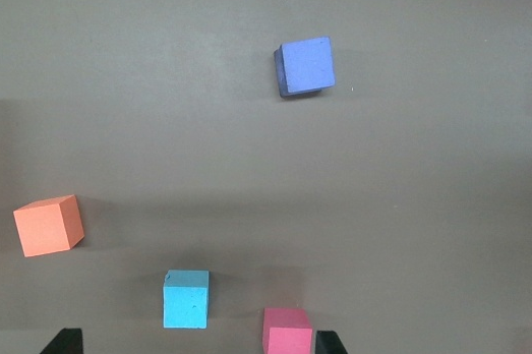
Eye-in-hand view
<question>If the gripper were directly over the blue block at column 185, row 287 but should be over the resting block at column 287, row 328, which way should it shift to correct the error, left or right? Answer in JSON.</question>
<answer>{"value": "right"}</answer>
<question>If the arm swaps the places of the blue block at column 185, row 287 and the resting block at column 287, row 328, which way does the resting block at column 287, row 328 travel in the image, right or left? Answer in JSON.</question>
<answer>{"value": "left"}</answer>
